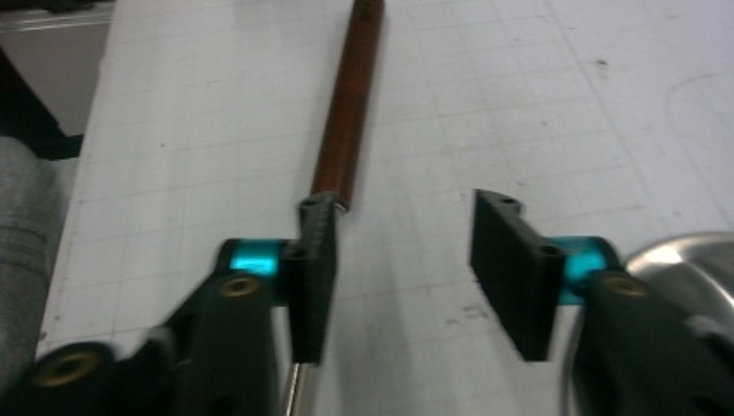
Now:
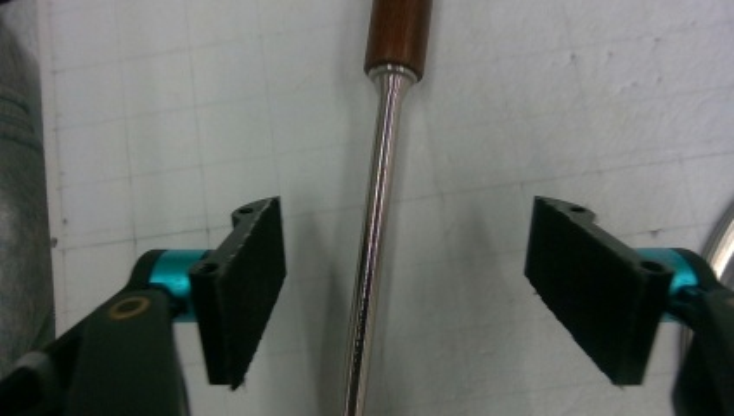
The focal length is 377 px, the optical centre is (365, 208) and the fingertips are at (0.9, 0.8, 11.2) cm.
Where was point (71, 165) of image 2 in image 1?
[75, 272]
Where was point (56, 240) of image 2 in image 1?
[45, 333]
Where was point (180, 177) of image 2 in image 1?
[161, 282]
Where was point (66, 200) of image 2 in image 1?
[63, 300]
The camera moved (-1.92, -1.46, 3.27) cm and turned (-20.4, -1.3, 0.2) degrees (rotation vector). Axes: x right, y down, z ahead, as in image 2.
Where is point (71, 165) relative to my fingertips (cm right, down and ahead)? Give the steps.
Match in image 1: (75, 272)
Lens distortion: small, but the shift is too small to rely on once the turn is undone
Estimated depth ≈ 12.0 cm
Right of the camera = (x − centre x) × depth ÷ focal length = (71 − 365) × 12.0 ÷ 377 = -9.4 cm
Down from the camera = (y − centre y) × depth ÷ focal length = (165 − 208) × 12.0 ÷ 377 = -1.4 cm
Offset = (right, down, depth) − fingertips = (-9.4, -1.4, 12.0) − (0.9, 0.8, 11.2) = (-10.3, -2.2, 0.8) cm
If I closed now, would that point be between the fingertips? no
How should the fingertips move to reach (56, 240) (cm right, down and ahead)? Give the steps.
Match in image 1: (45, 333)
Lens distortion: small
With the camera's turn undone = (45, 333) rotated by (20.4, 1.3, -0.2) degrees = (75, 195)
Shift in y = 195 − 240 = -45 px
Pixels from centre = 195 − 208 = -13 px
Depth = (focal length × move down − pixels from centre × move ahead) ÷ shift = (377 × (-1.46) − (-13) × 3.27) ÷ (-45) = (-550.42 − (-42.51)) ÷ (-45) = -507.91 ÷ (-45) = 11.3 cm
Right of the camera ≈ -9.4 cm
Down from the camera ≈ 0.9 cm
Offset = (right, down, depth) − fingertips = (-9.4, 0.9, 11.3) − (0.9, 0.8, 11.2) = (-10.3, 0.1, 0.1) cm
If I closed now, would that point be between the fingertips? no
